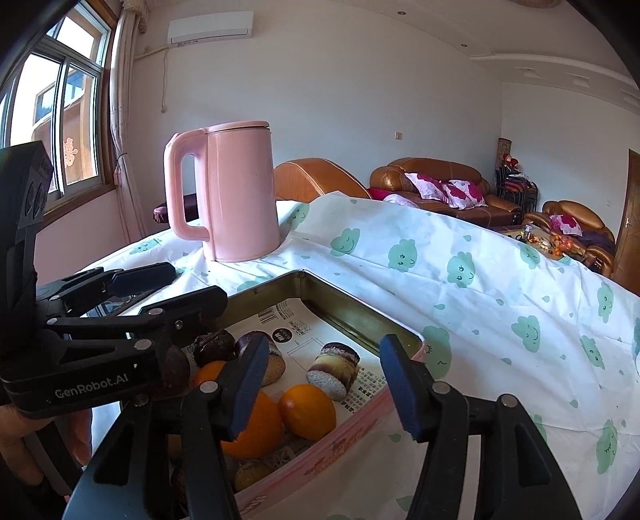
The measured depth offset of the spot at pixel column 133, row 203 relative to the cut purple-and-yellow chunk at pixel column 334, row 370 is 1293 mm.
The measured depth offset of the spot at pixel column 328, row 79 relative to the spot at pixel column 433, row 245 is 1569 mm.
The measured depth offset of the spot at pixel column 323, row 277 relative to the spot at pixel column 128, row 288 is 164 mm.
